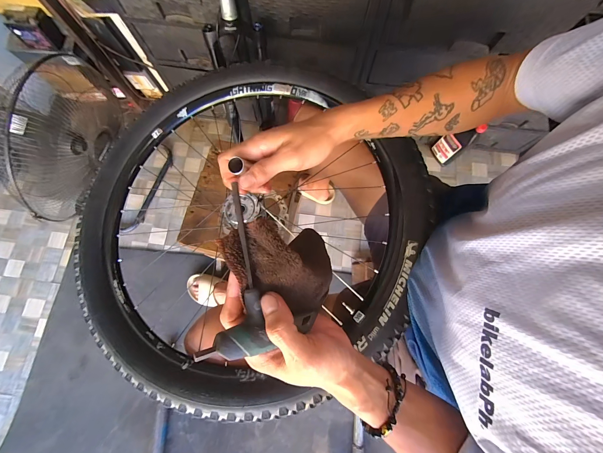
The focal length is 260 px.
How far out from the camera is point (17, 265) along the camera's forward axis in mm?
1046

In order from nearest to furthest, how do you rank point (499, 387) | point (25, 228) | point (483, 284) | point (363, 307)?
point (499, 387) → point (483, 284) → point (363, 307) → point (25, 228)

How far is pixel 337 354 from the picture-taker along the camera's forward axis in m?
0.23

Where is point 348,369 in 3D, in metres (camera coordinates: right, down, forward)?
(0.045, 0.136, 0.246)

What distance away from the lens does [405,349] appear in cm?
44.5

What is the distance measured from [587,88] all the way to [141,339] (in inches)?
27.06

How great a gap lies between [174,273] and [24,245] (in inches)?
24.56

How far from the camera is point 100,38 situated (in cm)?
89.5

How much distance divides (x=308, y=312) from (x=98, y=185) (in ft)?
1.81

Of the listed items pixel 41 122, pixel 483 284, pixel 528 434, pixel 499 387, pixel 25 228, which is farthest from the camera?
pixel 25 228

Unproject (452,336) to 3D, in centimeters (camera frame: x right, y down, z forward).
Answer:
(16.3, 11.8, 27.9)

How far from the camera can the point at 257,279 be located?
9.25 inches

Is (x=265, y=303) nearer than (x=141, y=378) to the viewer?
Yes

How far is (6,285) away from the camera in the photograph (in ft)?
3.36

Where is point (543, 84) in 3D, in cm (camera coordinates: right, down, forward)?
(26.0, -15.2, 27.8)

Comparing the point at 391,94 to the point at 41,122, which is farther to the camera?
the point at 41,122

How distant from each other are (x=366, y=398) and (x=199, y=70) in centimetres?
106.4

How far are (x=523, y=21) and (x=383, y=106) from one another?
1.425 ft

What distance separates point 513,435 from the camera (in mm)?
194

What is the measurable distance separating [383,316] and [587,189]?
0.28 meters

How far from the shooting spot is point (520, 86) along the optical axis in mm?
304

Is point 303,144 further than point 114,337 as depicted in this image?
No

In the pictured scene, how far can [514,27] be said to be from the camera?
495mm
